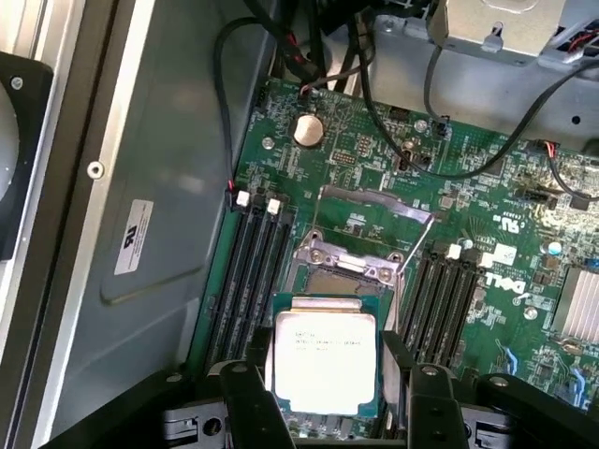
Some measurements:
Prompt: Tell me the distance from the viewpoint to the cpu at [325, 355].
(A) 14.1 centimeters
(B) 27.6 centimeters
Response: (A) 14.1 centimeters

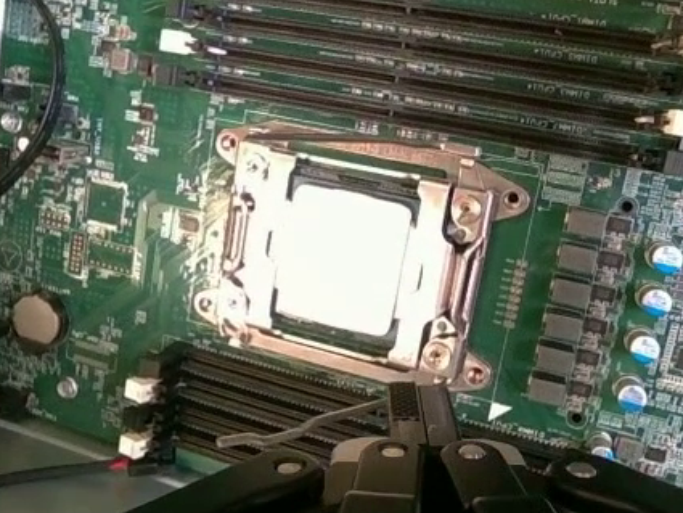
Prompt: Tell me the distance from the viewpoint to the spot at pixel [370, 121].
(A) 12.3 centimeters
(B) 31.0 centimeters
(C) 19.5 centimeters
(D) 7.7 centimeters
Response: (C) 19.5 centimeters

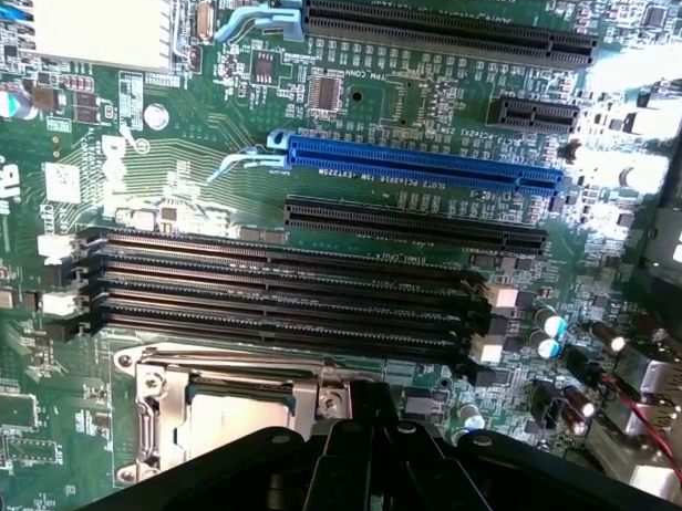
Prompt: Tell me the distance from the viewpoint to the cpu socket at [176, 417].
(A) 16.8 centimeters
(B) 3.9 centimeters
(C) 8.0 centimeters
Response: (A) 16.8 centimeters

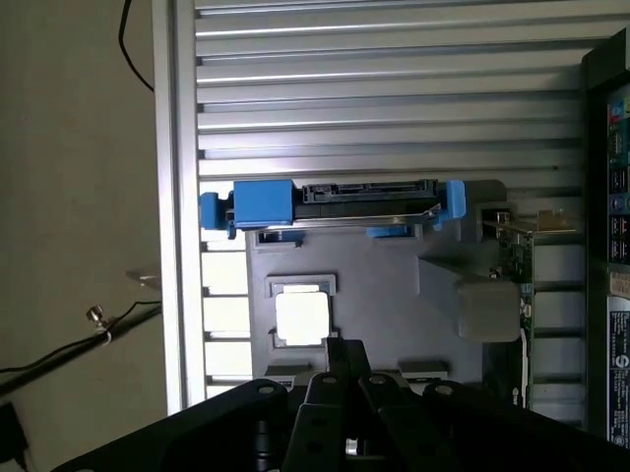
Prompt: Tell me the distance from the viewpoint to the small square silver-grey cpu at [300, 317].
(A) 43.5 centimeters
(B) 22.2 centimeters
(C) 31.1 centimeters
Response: (C) 31.1 centimeters

